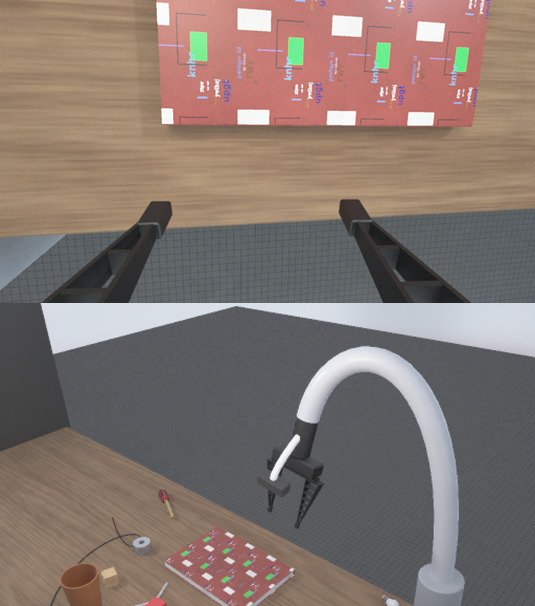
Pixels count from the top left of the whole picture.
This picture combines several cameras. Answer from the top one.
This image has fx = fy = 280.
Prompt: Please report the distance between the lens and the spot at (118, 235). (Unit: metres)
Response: It's roughly 0.993 metres from the lens.

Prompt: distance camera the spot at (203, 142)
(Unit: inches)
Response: Around 8.1 inches.

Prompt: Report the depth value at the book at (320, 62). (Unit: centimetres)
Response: The camera is 19.3 centimetres from the book at (320, 62).

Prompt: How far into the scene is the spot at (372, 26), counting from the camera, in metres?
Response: The camera is 0.195 metres from the spot at (372, 26).

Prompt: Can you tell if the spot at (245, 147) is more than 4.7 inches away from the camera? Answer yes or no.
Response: Yes

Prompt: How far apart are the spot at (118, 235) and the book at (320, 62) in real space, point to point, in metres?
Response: approx 1.048 metres

